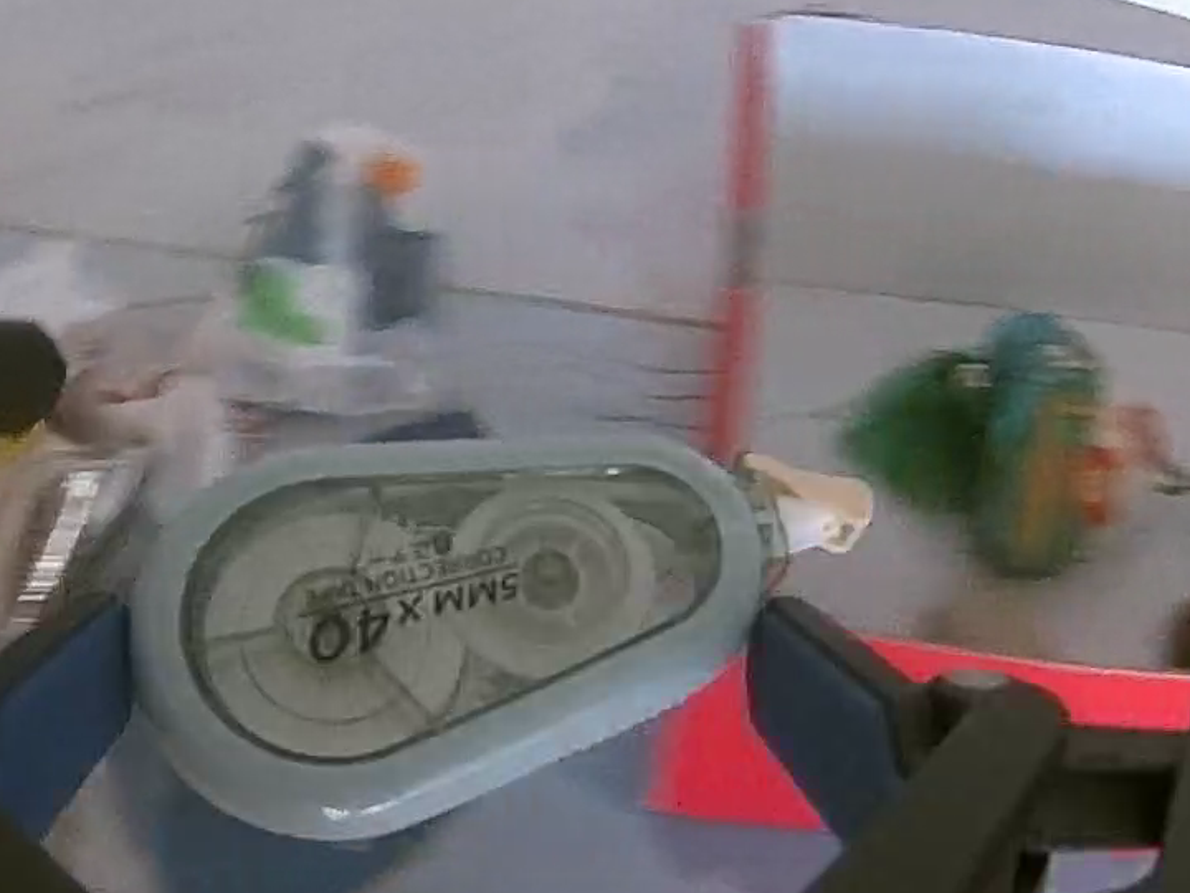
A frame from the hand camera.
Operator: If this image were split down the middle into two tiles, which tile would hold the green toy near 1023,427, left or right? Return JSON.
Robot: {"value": "right"}
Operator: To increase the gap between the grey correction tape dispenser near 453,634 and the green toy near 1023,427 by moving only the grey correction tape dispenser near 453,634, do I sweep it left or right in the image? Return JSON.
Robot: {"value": "left"}
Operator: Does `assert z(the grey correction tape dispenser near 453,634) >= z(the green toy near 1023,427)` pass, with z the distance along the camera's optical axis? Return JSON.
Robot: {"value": "no"}
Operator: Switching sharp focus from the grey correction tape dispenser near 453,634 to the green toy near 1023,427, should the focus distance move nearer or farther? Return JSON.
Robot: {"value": "farther"}
